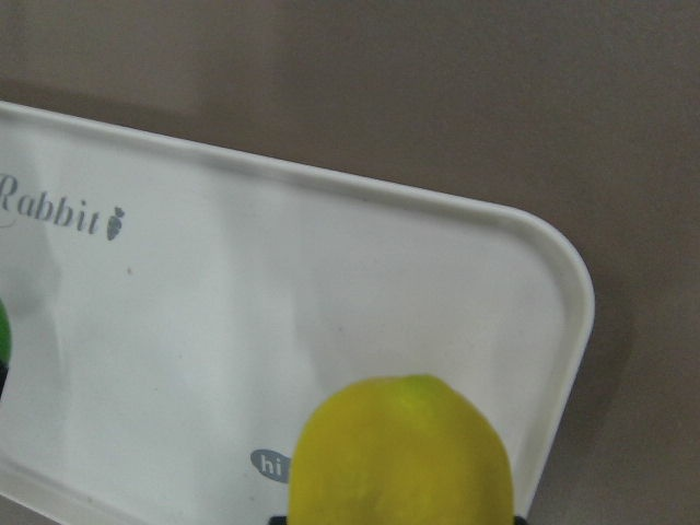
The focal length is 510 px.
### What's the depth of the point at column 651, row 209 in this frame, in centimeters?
Its depth is about 15.9 centimeters.

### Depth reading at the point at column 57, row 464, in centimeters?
Somewhere near 28.2 centimeters.

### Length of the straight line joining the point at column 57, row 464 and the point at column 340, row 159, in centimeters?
~24.1 centimeters

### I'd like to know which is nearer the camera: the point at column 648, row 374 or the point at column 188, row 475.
The point at column 648, row 374 sits closer.

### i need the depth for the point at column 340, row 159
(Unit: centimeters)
Maybe 18.6 centimeters.

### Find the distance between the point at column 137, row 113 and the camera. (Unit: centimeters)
Roughly 20.8 centimeters from the viewpoint.

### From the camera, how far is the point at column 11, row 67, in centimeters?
Approximately 22.2 centimeters.

